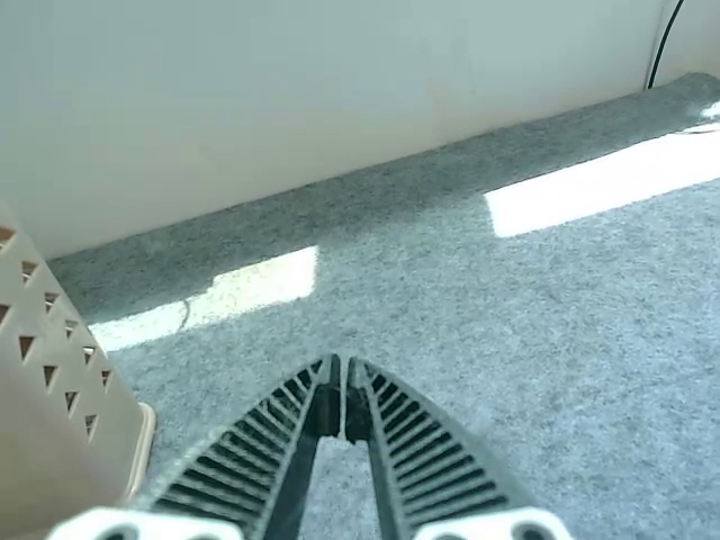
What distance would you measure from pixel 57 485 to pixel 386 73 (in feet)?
1.212

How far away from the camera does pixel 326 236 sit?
391mm

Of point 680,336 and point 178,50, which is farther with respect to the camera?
point 178,50

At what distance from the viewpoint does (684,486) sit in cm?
19.9

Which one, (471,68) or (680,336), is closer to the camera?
(680,336)

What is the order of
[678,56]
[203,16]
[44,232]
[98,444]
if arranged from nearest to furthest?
[98,444] < [203,16] < [44,232] < [678,56]

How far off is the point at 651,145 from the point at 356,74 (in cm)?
25.1

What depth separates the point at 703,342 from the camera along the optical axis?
0.829 ft

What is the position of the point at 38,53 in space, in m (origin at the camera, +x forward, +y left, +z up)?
(0.355, 0.234, 0.152)

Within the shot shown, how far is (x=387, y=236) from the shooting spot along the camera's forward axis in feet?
1.238

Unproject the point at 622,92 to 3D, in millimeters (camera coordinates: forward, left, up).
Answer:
(514, -252, 180)

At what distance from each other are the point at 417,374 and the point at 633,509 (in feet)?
0.365

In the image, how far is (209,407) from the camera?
27.3 centimetres

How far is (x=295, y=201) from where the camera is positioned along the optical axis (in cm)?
44.5

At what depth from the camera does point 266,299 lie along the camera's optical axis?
1.116ft

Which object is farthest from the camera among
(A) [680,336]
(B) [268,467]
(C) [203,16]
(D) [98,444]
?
(C) [203,16]

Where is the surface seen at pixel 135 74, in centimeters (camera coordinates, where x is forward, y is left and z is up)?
(38.0, 17.7, 14.6)

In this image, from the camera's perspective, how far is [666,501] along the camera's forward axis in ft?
0.643

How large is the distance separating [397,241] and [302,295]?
8.3 cm

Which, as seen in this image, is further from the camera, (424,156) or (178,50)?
(424,156)

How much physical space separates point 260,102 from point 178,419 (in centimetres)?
26.2

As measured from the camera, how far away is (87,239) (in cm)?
43.7

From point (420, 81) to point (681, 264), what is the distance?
26.0 centimetres
